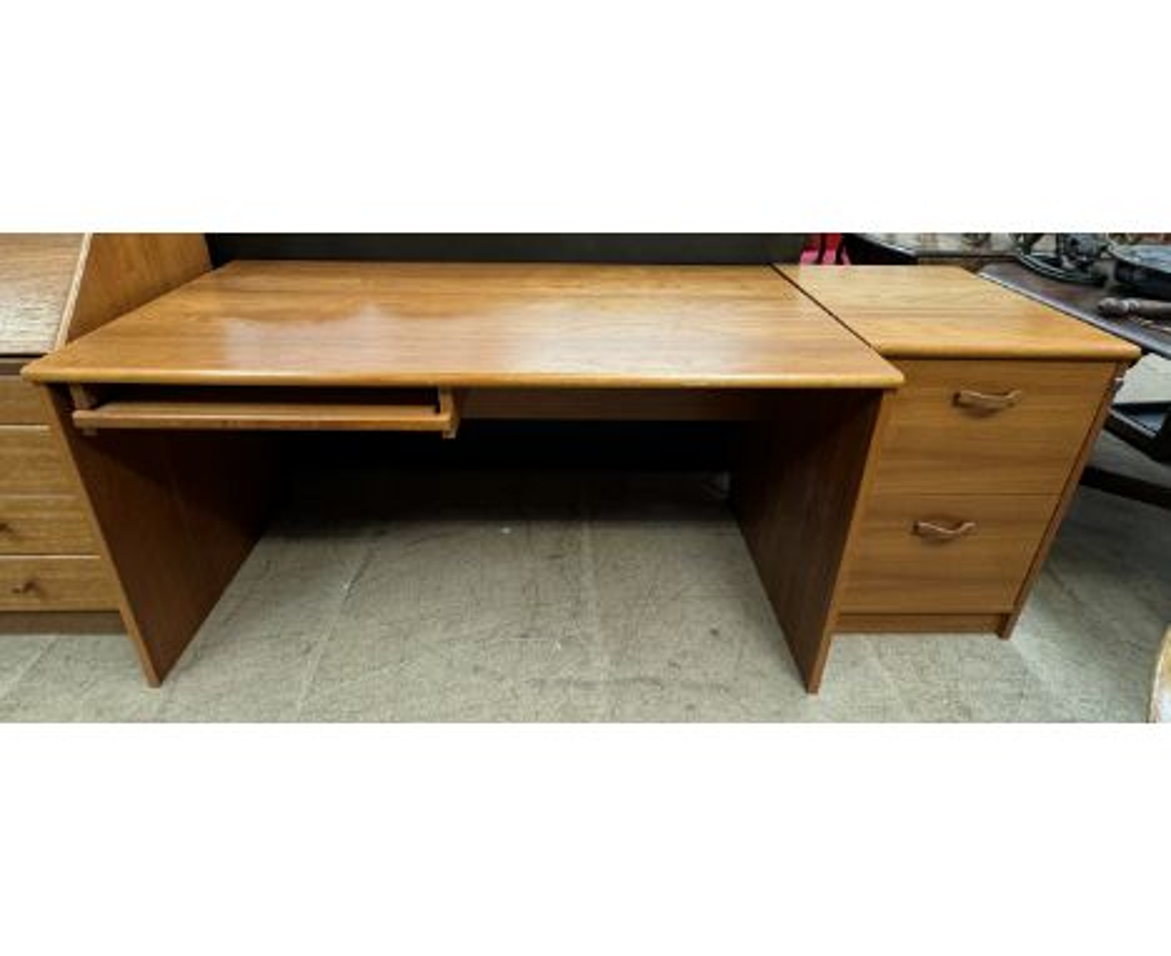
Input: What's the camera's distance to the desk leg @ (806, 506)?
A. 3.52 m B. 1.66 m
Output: B
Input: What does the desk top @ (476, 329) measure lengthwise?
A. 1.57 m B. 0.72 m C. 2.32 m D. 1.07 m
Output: A
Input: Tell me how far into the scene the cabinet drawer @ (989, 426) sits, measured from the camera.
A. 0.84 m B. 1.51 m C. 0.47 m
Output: B
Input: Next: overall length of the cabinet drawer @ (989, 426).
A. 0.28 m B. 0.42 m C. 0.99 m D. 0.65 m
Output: B
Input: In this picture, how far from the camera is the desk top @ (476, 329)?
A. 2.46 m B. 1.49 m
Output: B
